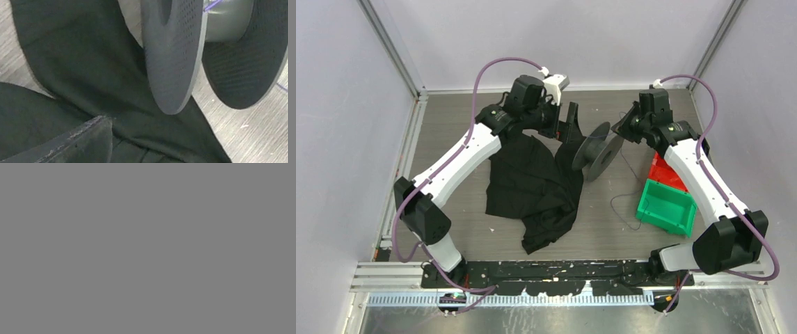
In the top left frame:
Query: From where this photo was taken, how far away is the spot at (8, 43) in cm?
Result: 36.3
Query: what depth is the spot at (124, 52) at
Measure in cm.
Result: 36.3
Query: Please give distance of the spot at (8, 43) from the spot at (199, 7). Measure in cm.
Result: 22.6
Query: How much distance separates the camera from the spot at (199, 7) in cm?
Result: 20.0
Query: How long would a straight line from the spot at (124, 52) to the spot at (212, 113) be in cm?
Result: 12.2
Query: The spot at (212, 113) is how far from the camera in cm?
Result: 39.7
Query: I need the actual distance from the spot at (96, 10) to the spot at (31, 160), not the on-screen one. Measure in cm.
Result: 27.2
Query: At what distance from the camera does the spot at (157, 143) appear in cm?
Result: 34.5
